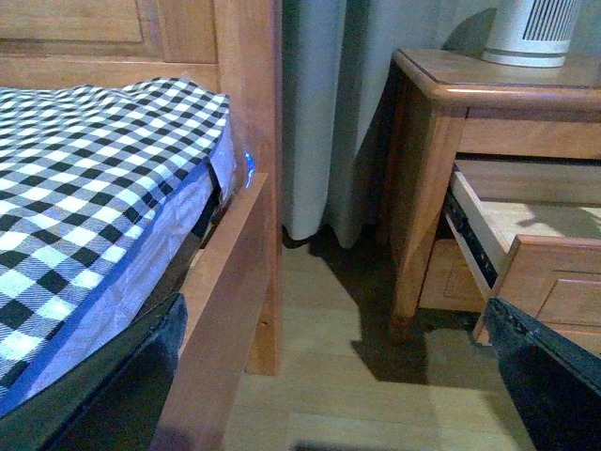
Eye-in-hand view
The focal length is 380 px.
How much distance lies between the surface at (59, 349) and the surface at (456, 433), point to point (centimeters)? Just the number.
61.1
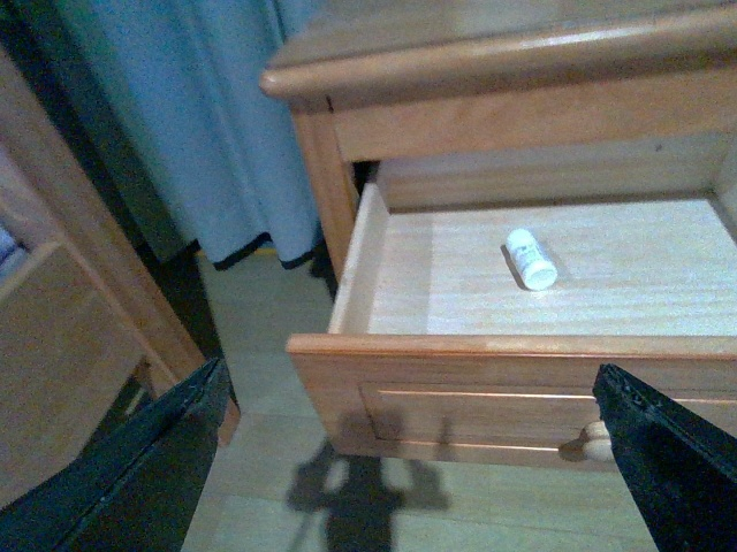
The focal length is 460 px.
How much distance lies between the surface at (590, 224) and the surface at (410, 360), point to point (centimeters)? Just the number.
27.9
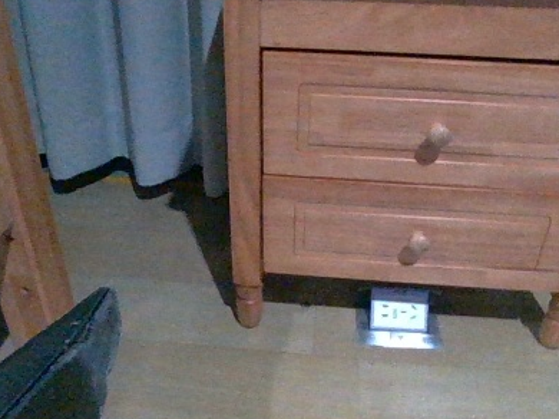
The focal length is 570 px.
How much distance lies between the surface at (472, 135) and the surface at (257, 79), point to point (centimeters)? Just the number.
23.1
